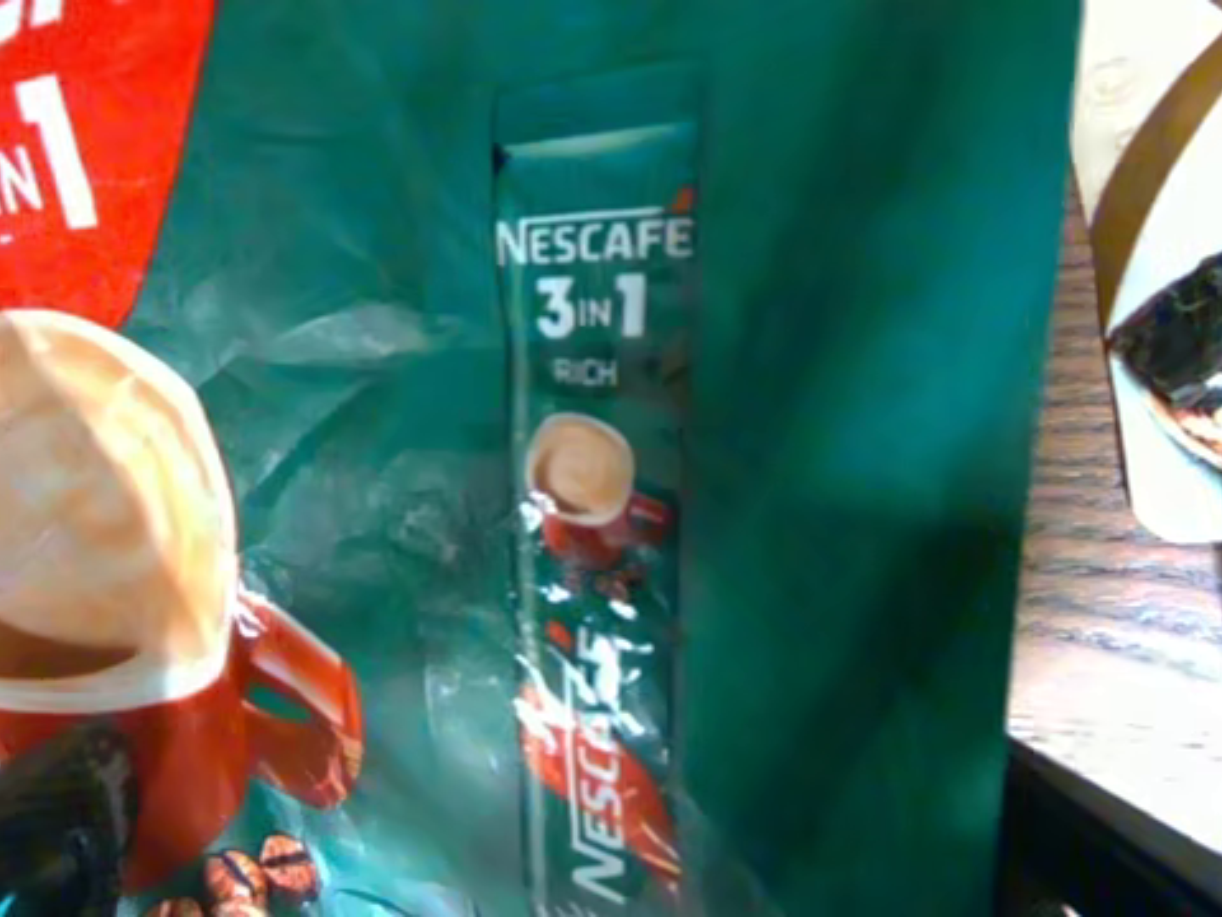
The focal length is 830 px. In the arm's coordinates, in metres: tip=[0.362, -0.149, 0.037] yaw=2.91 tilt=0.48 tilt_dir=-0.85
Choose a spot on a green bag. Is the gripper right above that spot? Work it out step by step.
Green bag: pixel (383, 370)
Going straight down, the gripper lands at: (535, 759)
Error right in the picture ≈ -0.006 m
Error up in the picture ≈ 0.045 m
Picture right, in the arm's axes = (cos(yaw), sin(yaw)) = (cos(2.91), sin(2.91)) = (-0.973, 0.230)
Picture up, in the arm's axes = (-sin(yaw), cos(yaw)) = (-0.230, -0.973)
Move = error right · picture right + error up · picture up = -0.006 · (-0.973, 0.230) + 0.045 · (-0.230, -0.973) = (-0.005, -0.045) m
Goal = tip + move = (0.362, -0.149) + (-0.005, -0.045) = (0.357, -0.194) m
Length of the move = √((-0.005)² + (-0.045)²) = 0.045 m
Lined up (within 0.02 m)? 0.045 ≥ 0.02, so no
